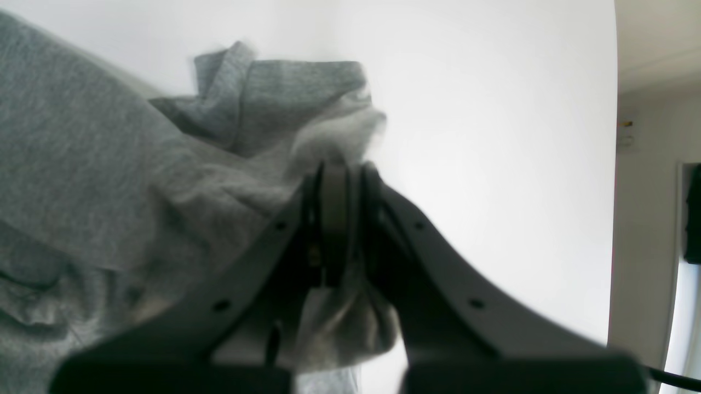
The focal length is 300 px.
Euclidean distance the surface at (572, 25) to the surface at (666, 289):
1.68 m
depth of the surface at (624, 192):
1.40 m
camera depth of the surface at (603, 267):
0.37 m
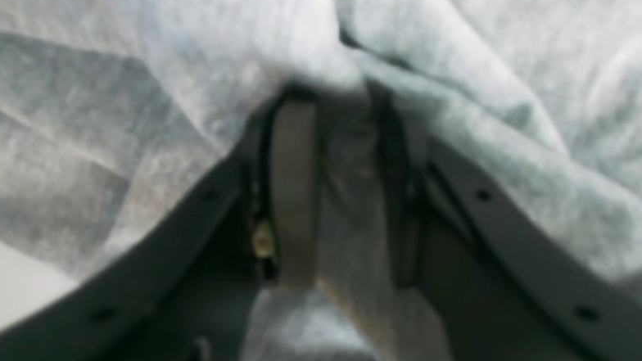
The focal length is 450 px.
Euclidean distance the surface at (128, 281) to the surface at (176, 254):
0.01 m
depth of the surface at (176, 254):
0.09 m
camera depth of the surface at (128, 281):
0.09 m
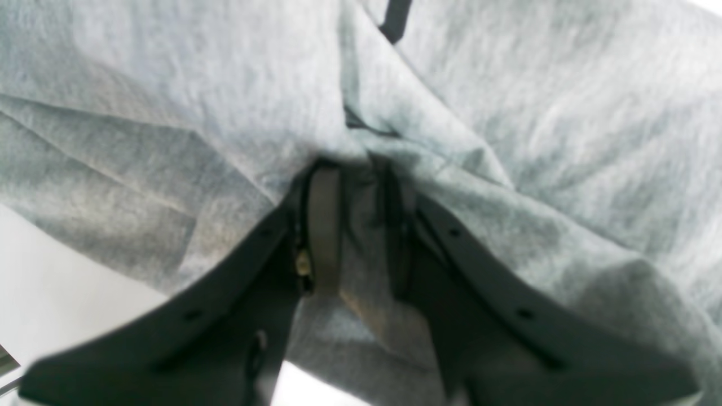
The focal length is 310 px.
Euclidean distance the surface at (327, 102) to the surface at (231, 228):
0.06 m
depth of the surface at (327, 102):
0.10 m
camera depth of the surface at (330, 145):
0.10 m
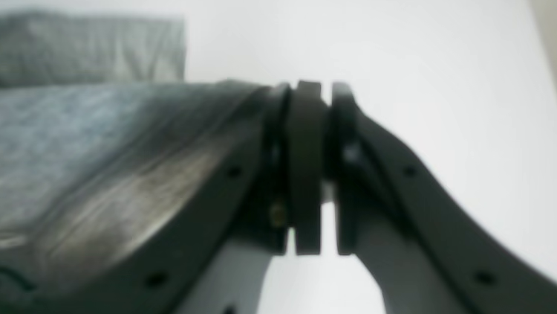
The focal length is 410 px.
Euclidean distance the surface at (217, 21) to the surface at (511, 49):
0.39 m
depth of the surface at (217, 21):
0.37 m
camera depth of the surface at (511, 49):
0.50 m
